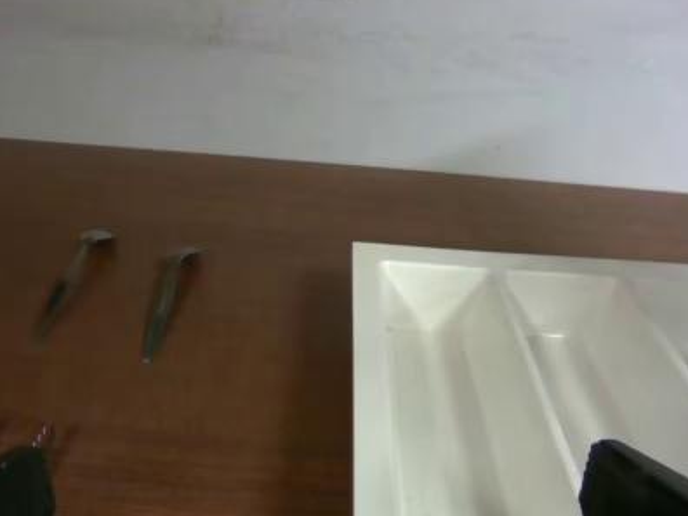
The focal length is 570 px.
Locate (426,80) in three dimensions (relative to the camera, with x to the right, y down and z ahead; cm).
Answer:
(8.2, -17.7, 57.3)

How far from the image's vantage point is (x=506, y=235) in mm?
510

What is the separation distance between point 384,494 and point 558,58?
1.583ft

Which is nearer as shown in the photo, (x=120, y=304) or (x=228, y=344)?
(x=228, y=344)

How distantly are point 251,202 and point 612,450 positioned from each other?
18.31 inches

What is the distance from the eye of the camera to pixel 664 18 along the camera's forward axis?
1.758 feet

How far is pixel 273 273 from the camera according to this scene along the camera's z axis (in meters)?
0.43

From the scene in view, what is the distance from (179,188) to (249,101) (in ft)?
0.40

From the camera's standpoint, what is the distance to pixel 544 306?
1.212 feet

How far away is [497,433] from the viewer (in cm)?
29.9

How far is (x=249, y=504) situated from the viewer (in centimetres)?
26.3

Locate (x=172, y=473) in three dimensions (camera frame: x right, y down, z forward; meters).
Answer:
(-0.085, 0.107, 0.273)

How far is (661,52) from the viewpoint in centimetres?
55.2

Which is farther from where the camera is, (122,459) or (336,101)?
(336,101)

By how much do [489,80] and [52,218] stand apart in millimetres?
429

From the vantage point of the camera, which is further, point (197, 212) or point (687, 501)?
point (197, 212)

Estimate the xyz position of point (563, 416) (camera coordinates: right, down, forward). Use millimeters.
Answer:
(127, 92, 328)

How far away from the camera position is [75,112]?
1.974 feet

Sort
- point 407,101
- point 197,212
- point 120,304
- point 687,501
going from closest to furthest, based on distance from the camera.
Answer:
point 687,501
point 120,304
point 197,212
point 407,101

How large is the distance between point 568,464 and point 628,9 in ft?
1.52

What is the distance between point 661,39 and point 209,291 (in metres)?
0.48

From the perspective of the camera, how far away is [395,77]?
573 millimetres

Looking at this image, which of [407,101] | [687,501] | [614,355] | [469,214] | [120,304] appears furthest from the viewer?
[407,101]
